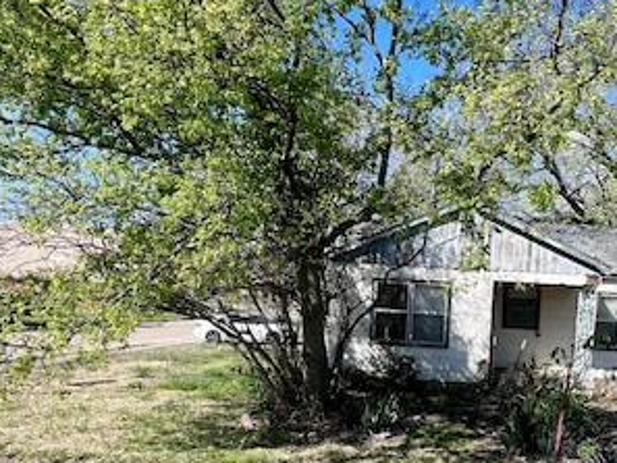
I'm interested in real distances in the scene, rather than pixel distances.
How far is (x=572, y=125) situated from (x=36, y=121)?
5.44 meters

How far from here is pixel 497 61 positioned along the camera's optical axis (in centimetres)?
609

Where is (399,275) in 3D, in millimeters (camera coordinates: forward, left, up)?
(12292, -2078, -992)

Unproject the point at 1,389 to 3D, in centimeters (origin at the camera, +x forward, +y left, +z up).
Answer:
(450, 218, -119)

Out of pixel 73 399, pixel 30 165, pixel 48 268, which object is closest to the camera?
pixel 48 268

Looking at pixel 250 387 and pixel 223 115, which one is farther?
pixel 250 387

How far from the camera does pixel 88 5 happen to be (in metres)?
5.74

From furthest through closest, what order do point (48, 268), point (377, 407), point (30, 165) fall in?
point (377, 407)
point (30, 165)
point (48, 268)

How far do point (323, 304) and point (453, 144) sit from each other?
3.14 meters

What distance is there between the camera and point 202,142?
576cm

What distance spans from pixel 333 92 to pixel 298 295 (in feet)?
9.05

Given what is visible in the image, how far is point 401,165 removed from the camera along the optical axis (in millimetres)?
6698

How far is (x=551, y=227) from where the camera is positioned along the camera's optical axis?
14.4m

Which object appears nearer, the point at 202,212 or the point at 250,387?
the point at 202,212

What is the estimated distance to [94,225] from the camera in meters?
5.45

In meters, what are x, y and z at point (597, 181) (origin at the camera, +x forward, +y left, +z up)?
(16.11, -8.71, 1.49)

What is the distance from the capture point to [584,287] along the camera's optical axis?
11.6m

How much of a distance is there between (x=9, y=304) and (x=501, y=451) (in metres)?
5.48

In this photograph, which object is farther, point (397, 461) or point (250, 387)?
point (250, 387)

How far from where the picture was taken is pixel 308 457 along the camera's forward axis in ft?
20.6

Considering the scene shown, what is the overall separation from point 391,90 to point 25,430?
597 cm

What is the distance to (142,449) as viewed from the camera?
657cm

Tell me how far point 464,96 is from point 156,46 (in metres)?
2.70
